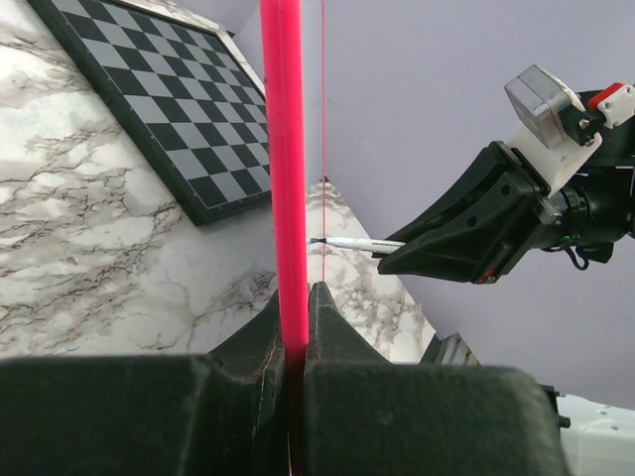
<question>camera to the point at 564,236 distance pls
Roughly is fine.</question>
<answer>approx. 30 centimeters</answer>
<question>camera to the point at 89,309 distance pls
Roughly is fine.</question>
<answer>approx. 26 centimeters</answer>
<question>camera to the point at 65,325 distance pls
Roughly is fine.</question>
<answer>approx. 24 centimeters</answer>
